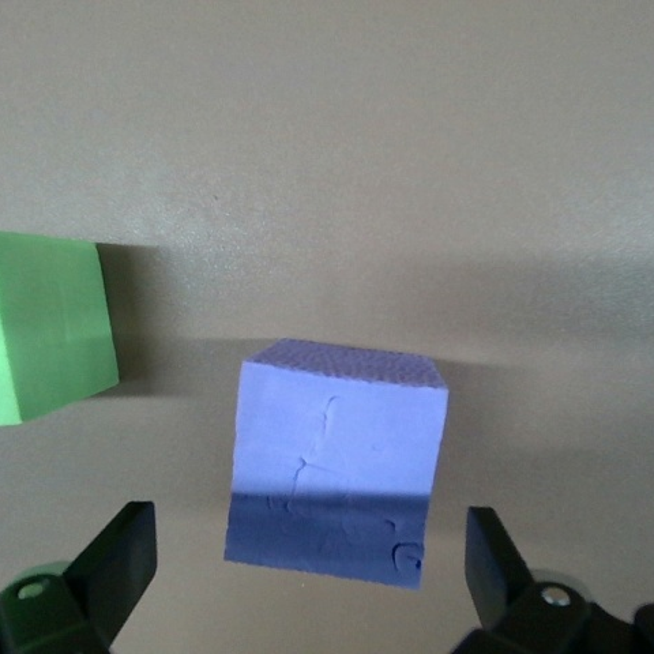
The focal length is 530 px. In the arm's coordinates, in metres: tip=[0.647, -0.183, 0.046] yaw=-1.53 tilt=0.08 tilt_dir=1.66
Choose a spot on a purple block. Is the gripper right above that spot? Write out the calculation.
Purple block: at (338, 423)
Where the gripper would land: (311, 532)
Error right in the image ≈ 0.011 m
Error up in the image ≈ 0.038 m
Image right, in the arm's axes = (cos(yaw), sin(yaw)) = (cos(-1.53), sin(-1.53)) = (0.041, -0.999)
Image up, in the arm's axes = (-sin(yaw), cos(yaw)) = (0.999, 0.041)
Move = error right * image right + error up * image up = 0.011 * (0.041, -0.999) + 0.038 * (0.999, 0.041) = (0.038, -0.009) m
Target = tip + move = (0.647, -0.183) + (0.038, -0.009) = (0.685, -0.192) m
Length of the move = sqrt(0.038^2 + (-0.009)^2) = 0.039 m
Lined up (within 0.02 m)? 0.039 >= 0.02, so no
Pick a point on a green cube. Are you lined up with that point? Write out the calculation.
Green cube: at (8, 341)
Where the gripper would land: (311, 532)
Error right in the image ≈ -0.089 m
Error up in the image ≈ 0.062 m
Image right, in the arm's axes = (cos(yaw), sin(yaw)) = (cos(-1.53), sin(-1.53)) = (0.041, -0.999)
Image up, in the arm's axes = (-sin(yaw), cos(yaw)) = (0.999, 0.041)
Move = error right * image right + error up * image up = -0.089 * (0.041, -0.999) + 0.062 * (0.999, 0.041) = (0.058, 0.091) m
Target = tip + move = (0.647, -0.183) + (0.058, 0.091) = (0.705, -0.092) m
Length of the move = sqrt(0.058^2 + 0.091^2) = 0.108 m
Lined up (within 0.02 m)? 0.108 >= 0.02, so no
